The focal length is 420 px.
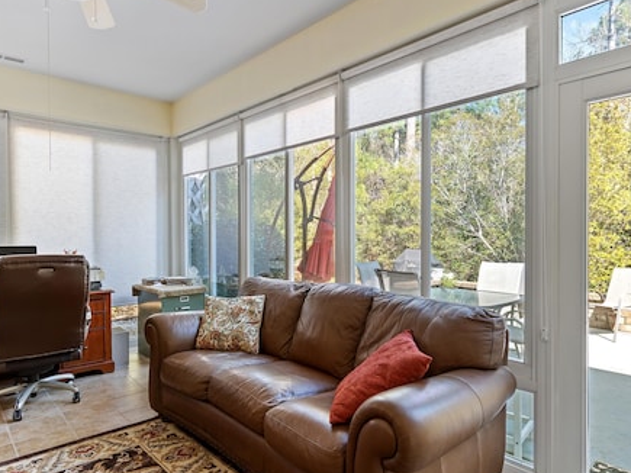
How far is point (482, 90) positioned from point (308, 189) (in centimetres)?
171

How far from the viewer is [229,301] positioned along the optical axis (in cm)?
305

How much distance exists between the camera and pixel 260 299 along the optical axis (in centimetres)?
304

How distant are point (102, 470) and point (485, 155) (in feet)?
8.87

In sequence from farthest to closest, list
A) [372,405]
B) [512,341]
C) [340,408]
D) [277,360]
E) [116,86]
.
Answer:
[116,86] > [277,360] > [512,341] > [340,408] > [372,405]

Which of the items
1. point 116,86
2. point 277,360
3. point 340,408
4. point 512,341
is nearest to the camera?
point 340,408

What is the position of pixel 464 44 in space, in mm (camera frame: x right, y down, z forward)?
(863, -1104, 2414)

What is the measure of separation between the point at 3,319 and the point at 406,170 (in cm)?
283

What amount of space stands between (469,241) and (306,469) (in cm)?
151

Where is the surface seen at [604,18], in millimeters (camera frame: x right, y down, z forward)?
(1338, -1009, 1917)

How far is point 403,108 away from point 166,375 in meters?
2.30

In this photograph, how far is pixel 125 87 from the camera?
4.82m

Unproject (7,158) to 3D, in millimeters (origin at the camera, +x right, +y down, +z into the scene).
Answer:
(-3024, -761, 4304)

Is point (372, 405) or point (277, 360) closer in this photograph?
point (372, 405)

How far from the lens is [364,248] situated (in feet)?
10.1

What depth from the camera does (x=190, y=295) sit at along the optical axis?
4.37 m

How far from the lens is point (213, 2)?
3031 millimetres

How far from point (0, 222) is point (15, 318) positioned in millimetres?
1868

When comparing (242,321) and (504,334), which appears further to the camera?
(242,321)

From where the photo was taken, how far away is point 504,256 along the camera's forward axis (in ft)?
7.48

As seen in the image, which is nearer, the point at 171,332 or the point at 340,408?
the point at 340,408

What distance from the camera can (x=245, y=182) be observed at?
4.34 metres

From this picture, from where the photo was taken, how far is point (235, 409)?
2.11 m
